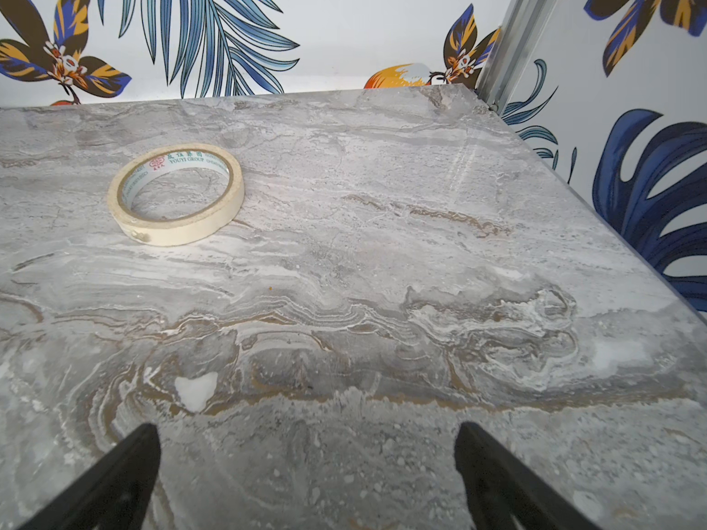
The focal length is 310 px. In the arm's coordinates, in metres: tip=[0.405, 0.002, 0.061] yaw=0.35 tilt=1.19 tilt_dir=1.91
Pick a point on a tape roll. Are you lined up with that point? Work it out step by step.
Tape roll: pixel (180, 230)
Going straight down, the gripper lands at: (309, 474)
Gap right in the picture ≈ -0.089 m
Gap up in the picture ≈ 0.127 m
Picture right, in the arm's axes = (cos(yaw), sin(yaw)) = (cos(0.35), sin(0.35)) = (0.939, 0.343)
Picture up, in the arm's axes = (-sin(yaw), cos(yaw)) = (-0.343, 0.939)
Move = gap right × picture right + gap up × picture up = -0.089 × (0.939, 0.343) + 0.127 × (-0.343, 0.939) = (-0.127, 0.089) m
New position = tip + move = (0.405, 0.002) + (-0.127, 0.089) = (0.278, 0.091) m
Distance to move = √((-0.127)² + 0.089²) = 0.155 m
Lined up (within 0.02 m)? 0.155 ≥ 0.02, so no
